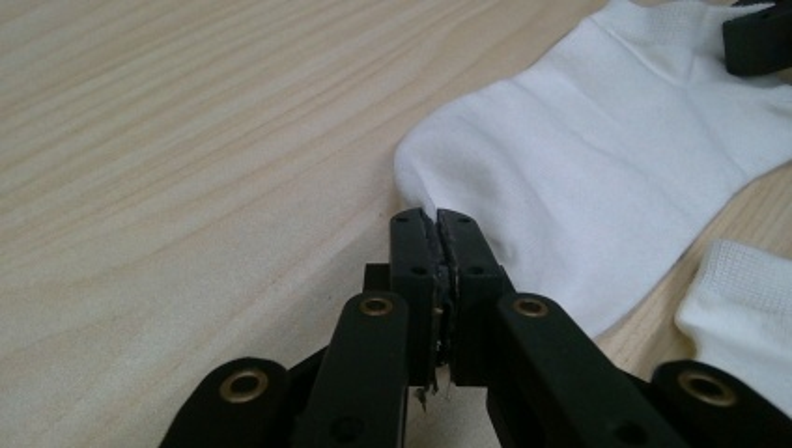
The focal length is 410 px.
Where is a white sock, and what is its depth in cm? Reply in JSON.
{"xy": [598, 154], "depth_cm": 12.5}
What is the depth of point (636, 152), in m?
0.129
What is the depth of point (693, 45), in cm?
16.2
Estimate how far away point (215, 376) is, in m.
0.059
